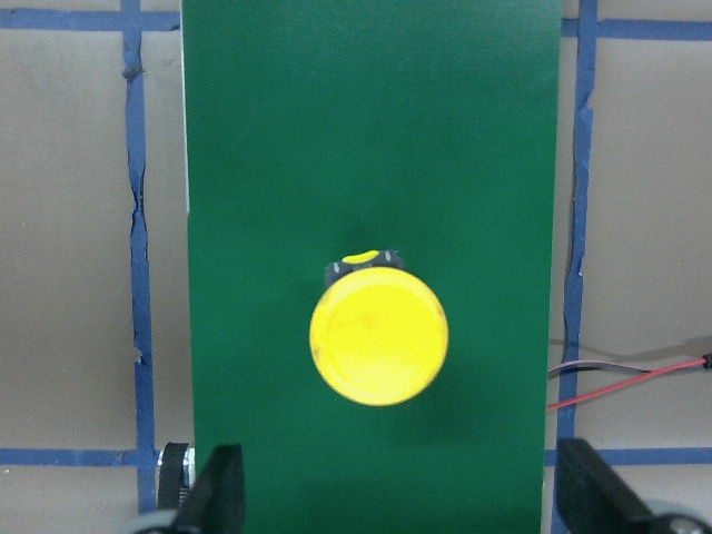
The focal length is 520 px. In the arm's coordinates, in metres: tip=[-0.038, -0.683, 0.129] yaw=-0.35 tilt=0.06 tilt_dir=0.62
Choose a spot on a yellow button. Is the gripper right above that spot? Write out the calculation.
Yellow button: pixel (379, 323)
Going straight down, the gripper lands at: (372, 355)
Offset right in the picture ~ -0.004 m
Offset up in the picture ~ 0.041 m
Picture right, in the arm's axes = (cos(yaw), sin(yaw)) = (cos(-0.35), sin(-0.35)) = (0.939, -0.343)
Picture up, in the arm's axes = (-sin(yaw), cos(yaw)) = (0.343, 0.939)
Move = offset right * picture right + offset up * picture up = -0.004 * (0.939, -0.343) + 0.041 * (0.343, 0.939) = (0.010, 0.040) m
Goal = tip + move = (-0.038, -0.683) + (0.010, 0.040) = (-0.028, -0.643) m
Length of the move = sqrt(0.010**2 + 0.040**2) = 0.041 m
Lined up (within 0.02 m)? 0.041 >= 0.02, so no
